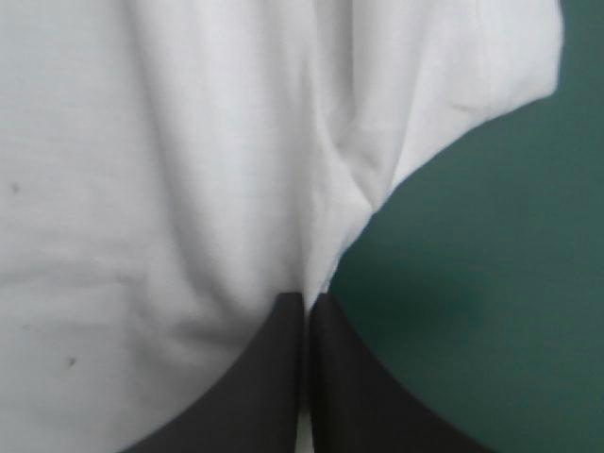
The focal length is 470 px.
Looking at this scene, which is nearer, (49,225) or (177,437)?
(177,437)

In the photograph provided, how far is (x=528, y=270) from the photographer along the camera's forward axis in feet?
0.478

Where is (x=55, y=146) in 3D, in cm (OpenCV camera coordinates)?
(-7.0, -1.7, 13.4)

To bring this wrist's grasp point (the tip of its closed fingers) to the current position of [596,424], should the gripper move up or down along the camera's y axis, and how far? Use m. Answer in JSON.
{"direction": "down", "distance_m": 0.038}

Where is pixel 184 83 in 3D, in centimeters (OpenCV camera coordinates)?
(-3.2, -3.4, 13.1)

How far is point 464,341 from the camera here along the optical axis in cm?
14.8

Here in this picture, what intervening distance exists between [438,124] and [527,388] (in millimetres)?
89

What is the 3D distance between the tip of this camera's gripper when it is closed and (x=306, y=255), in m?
0.022

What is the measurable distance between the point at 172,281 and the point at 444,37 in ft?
0.341

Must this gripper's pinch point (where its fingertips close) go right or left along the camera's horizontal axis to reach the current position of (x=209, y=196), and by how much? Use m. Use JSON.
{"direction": "left", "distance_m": 0.027}

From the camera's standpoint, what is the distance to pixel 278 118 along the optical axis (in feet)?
0.441

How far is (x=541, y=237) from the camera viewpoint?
0.145m

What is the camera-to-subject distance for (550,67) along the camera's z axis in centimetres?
13.7

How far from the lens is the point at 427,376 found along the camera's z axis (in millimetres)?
149

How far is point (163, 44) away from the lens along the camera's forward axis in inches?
5.05

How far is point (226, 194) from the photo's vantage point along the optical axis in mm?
134

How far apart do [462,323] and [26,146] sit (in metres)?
0.140

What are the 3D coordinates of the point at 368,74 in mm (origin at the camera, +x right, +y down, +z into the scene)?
(19, -36, 129)

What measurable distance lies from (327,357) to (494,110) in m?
0.090

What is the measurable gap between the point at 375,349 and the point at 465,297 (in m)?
0.033

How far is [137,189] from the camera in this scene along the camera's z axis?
5.40 inches

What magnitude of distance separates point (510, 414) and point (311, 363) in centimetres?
8.5

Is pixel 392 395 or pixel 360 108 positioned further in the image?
pixel 360 108

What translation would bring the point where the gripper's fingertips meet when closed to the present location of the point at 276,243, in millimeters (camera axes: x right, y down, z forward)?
(-8, -21, 15)

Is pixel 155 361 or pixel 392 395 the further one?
pixel 155 361
